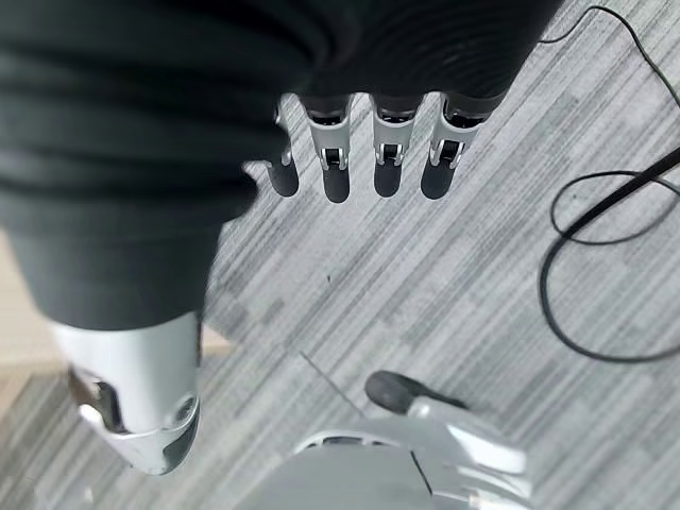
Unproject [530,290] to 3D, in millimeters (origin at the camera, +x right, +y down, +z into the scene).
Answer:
(354, 31, 567)

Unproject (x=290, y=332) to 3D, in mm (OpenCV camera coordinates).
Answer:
(-63, 121, 676)

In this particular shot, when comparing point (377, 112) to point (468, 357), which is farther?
point (468, 357)

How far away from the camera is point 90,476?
787 millimetres

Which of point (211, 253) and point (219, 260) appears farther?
point (219, 260)

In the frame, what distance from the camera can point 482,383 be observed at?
1.874 feet

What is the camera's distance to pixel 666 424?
19.63 inches

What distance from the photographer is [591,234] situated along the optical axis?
1.800 feet

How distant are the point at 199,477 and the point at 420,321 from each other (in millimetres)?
557

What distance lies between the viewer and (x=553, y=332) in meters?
0.55

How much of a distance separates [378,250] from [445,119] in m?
0.52

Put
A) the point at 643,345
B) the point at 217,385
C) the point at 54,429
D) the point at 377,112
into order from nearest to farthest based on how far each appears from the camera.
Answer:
1. the point at 377,112
2. the point at 643,345
3. the point at 217,385
4. the point at 54,429

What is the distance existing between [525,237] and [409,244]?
19.2 centimetres

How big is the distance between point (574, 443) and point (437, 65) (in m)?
0.67

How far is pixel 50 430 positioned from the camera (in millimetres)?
844

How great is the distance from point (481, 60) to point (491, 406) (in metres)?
0.61

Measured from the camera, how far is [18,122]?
0.04 meters

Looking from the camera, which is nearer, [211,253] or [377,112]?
[211,253]

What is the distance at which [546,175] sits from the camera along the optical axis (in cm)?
57.2

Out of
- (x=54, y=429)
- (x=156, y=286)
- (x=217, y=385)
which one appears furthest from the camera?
(x=54, y=429)

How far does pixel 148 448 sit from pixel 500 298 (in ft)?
1.94

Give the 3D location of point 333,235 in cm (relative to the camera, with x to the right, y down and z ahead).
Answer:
(2.3, -7.4, 67.3)

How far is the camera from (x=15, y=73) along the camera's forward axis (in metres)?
0.04
